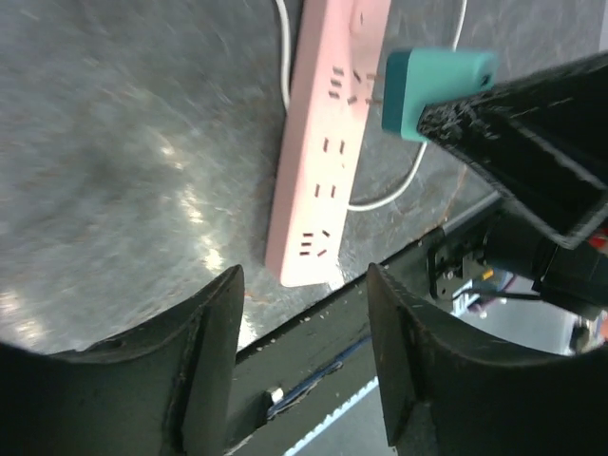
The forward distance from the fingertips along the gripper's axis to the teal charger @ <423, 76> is 80 mm.
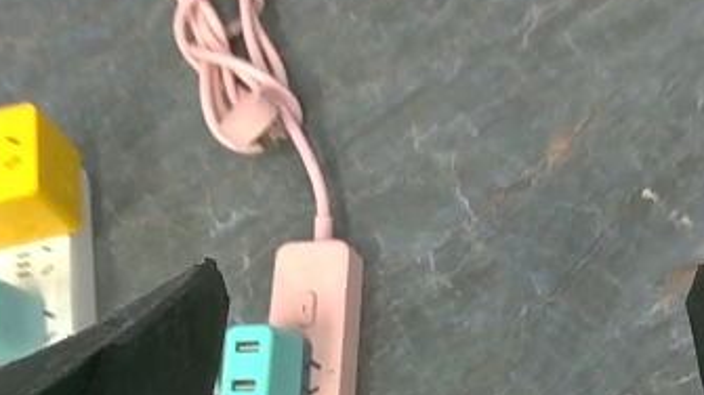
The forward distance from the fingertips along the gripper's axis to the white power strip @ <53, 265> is 193 mm.
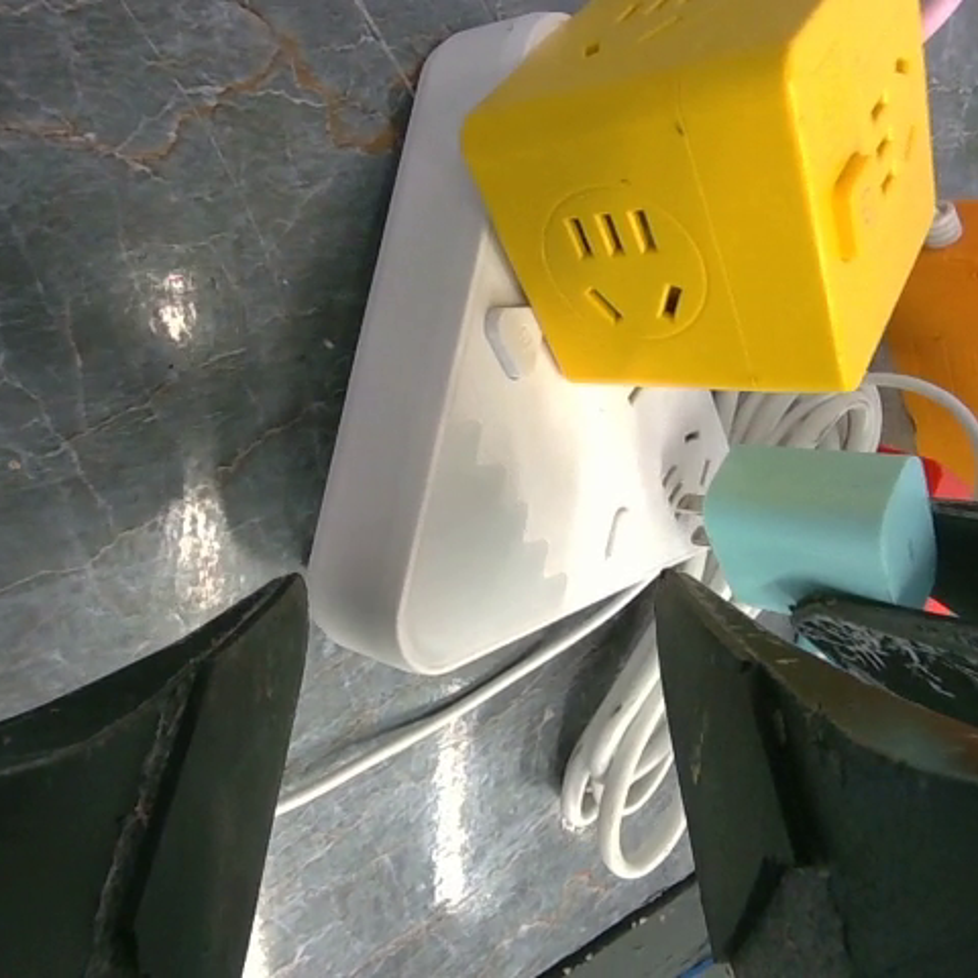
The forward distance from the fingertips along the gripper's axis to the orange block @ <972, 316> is 149 mm.
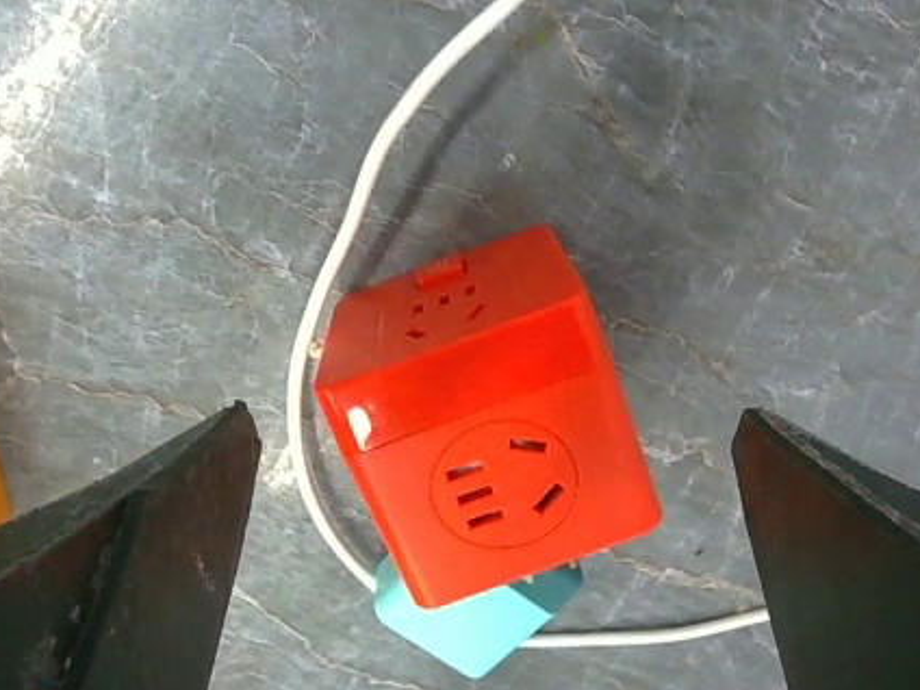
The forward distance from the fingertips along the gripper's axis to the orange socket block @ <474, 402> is 17 mm.
